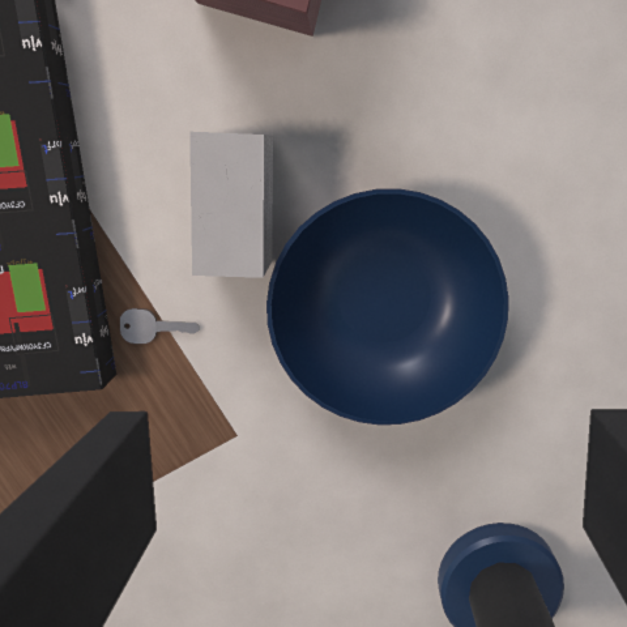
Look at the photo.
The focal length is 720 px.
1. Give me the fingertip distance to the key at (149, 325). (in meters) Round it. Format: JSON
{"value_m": 0.38}
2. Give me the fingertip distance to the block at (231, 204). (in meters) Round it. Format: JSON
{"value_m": 0.30}
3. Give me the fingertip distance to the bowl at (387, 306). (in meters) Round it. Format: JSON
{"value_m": 0.35}
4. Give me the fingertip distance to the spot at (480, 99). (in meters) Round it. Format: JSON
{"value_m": 0.37}
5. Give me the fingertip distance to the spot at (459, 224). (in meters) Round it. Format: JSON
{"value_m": 0.32}
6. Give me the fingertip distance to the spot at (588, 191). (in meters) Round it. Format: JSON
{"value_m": 0.39}
